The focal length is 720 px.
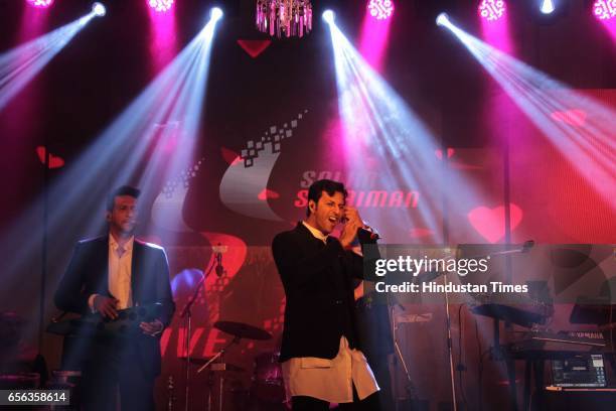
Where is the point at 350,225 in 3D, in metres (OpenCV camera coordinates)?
(0.21, 0.10, 3.52)

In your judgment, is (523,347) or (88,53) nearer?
(523,347)

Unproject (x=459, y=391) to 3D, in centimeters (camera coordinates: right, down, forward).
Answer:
(166, 203, 790)

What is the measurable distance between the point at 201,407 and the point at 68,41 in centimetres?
430

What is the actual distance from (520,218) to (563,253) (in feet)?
1.97

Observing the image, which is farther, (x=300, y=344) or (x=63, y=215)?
(x=63, y=215)

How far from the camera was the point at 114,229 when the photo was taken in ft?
17.9

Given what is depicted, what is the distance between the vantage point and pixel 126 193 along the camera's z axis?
5551 millimetres

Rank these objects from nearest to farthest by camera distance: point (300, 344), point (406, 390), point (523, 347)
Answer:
point (300, 344) < point (523, 347) < point (406, 390)

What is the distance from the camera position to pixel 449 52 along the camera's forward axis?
8367mm

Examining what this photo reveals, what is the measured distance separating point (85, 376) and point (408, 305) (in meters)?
4.21

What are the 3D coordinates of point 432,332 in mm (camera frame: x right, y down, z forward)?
(1372, 1406, 7980)

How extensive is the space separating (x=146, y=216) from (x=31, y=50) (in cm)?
223

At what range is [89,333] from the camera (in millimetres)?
4828

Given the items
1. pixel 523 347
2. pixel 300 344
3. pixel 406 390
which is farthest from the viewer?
pixel 406 390

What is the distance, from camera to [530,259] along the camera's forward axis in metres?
8.19

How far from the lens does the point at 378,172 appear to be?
8.17m

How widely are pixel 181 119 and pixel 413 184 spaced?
2.72m

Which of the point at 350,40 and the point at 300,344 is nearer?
the point at 300,344

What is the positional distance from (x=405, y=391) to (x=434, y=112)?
314 cm

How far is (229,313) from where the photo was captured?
7965 mm

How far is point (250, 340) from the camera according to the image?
793 centimetres

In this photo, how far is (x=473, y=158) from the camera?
8.23 meters
